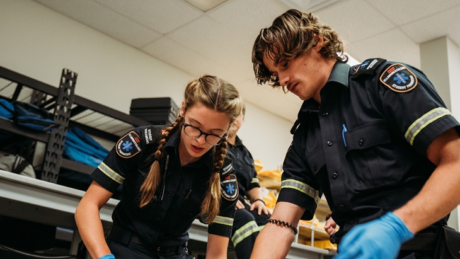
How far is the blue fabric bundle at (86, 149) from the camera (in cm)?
335.0
